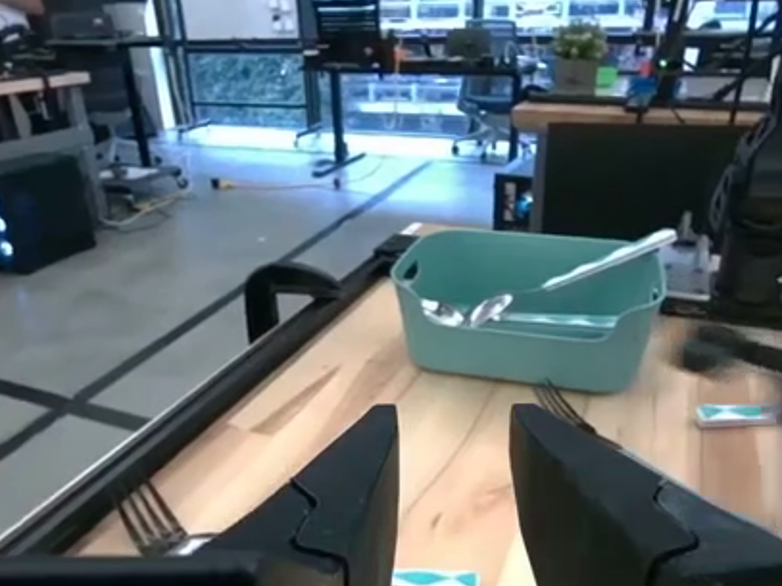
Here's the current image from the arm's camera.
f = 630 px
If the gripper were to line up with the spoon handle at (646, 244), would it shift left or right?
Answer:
right
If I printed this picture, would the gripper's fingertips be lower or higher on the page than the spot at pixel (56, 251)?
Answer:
In the picture, the gripper's fingertips appear lower than the spot at pixel (56, 251).
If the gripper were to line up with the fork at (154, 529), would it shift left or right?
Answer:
left
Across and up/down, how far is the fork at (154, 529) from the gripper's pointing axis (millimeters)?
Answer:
It's 148 millimeters left and 172 millimeters down in the gripper's frame.
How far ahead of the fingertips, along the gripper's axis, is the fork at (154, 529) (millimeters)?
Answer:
Estimated 192 millimeters.
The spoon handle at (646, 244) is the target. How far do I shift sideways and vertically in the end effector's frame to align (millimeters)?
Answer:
It's 189 millimeters right and 56 millimeters down.
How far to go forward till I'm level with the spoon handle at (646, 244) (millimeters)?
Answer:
Looks like 400 millimeters.
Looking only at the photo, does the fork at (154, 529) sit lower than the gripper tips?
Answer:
Yes.
